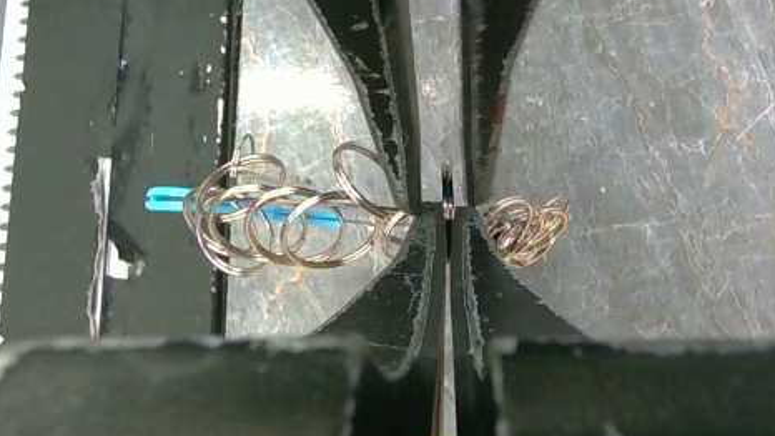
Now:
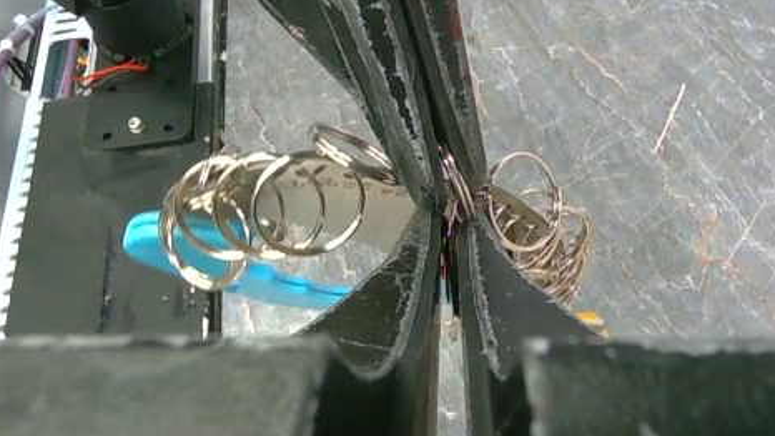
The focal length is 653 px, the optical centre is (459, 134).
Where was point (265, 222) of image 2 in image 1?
moved
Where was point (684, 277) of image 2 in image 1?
[696, 140]
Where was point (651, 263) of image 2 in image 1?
[668, 121]
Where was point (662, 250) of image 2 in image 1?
[683, 110]
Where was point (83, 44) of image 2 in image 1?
out of view
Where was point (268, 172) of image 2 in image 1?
moved
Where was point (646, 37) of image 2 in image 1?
out of view
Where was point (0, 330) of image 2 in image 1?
[18, 77]
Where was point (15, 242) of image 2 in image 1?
out of view
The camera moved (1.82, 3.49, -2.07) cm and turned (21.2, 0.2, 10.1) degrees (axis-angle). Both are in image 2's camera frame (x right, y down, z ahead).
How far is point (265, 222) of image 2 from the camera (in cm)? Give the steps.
Match in image 1: it moved, so can't triangulate
Estimated depth ≈ 14.1 cm
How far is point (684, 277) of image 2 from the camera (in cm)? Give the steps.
Match in image 1: (696, 140)
Lens distortion: small
With the camera's turn undone = (696, 140) rotated by (-21.2, -0.2, -10.1) degrees = (728, 346)
Disparity in y = 346 - 277 = 69 px
Pixels from centre = 346 - 134 = 212 px
Depth = (focal length · move down - pixels from centre · move ahead) / disparity = (653 · 3.49 - 212 · (-2.07)) / 69 = (2278.97 - (-438.84)) / 69 = 2717.81 / 69 = 39.4 cm
